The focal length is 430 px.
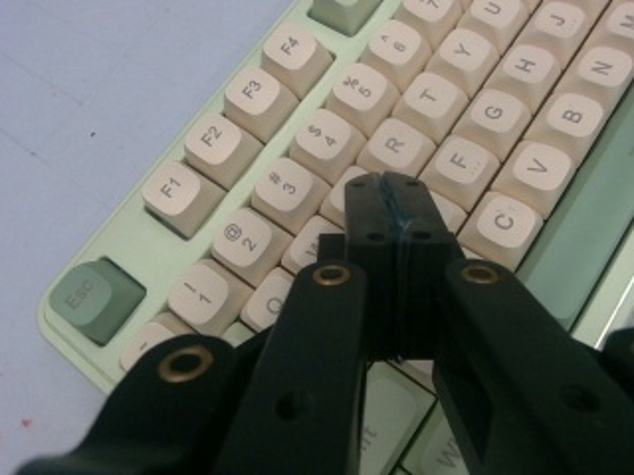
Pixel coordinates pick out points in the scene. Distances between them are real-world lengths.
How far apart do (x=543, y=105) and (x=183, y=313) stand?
0.393 ft

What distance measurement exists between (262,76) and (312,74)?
0.02 metres

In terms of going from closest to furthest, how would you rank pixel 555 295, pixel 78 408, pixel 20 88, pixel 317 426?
pixel 317 426, pixel 555 295, pixel 78 408, pixel 20 88

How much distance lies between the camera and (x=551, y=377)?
0.05 m

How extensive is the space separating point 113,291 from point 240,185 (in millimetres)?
46

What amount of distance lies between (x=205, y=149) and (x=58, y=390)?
0.335 ft

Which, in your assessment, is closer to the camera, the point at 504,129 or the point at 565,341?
the point at 565,341

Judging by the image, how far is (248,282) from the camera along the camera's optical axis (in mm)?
122

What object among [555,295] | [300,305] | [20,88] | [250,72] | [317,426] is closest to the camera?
[317,426]

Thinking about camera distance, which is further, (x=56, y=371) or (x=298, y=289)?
(x=56, y=371)

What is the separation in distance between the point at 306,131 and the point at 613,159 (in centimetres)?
8.5

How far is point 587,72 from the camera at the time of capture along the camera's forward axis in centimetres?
11.7

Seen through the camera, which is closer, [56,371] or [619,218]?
[619,218]

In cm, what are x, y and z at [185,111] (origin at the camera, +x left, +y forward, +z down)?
(5.5, 18.9, -5.3)

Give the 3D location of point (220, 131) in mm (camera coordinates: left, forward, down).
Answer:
(28, 131, -31)

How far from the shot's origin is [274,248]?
0.396ft

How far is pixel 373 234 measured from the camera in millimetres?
85

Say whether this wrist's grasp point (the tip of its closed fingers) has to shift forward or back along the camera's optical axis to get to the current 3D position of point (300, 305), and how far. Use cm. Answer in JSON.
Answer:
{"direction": "back", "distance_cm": 3.6}

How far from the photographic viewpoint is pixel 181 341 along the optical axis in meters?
0.07

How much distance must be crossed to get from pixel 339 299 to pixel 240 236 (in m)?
0.06

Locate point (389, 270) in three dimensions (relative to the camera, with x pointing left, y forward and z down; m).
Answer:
(-0.014, 0.083, 0.006)

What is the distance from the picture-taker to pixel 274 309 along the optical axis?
0.12 m

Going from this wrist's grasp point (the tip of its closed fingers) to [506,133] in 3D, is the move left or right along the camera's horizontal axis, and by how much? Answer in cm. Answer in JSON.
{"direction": "right", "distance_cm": 3.8}

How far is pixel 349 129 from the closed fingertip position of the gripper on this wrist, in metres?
0.03

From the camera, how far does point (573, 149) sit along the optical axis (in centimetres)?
11.3

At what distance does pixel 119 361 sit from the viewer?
12.4 cm

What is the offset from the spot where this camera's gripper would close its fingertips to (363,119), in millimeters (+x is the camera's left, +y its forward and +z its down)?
(1, 20, -31)
